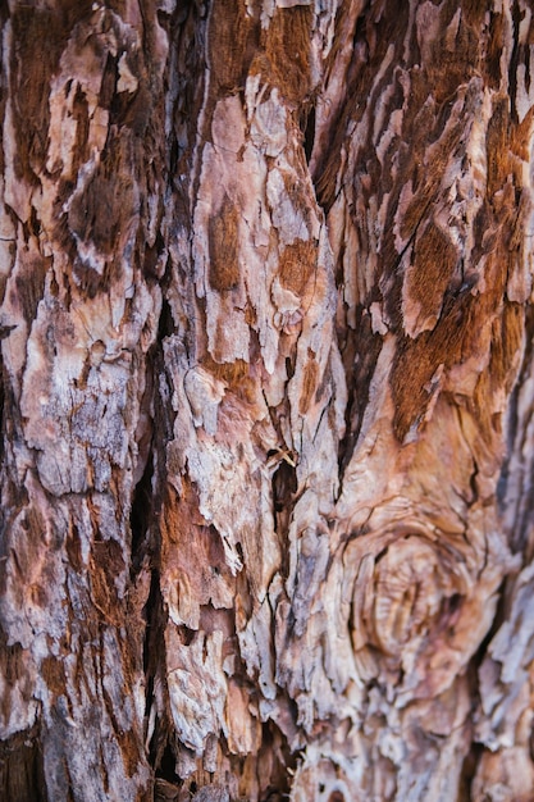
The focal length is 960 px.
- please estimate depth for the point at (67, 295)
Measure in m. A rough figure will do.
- 0.57 m
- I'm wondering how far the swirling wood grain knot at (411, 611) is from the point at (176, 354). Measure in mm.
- 214 mm
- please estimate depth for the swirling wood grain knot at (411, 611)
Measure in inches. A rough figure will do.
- 23 in
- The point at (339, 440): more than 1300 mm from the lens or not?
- no
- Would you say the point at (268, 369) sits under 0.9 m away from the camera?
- yes
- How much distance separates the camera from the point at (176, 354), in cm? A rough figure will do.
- 58 cm
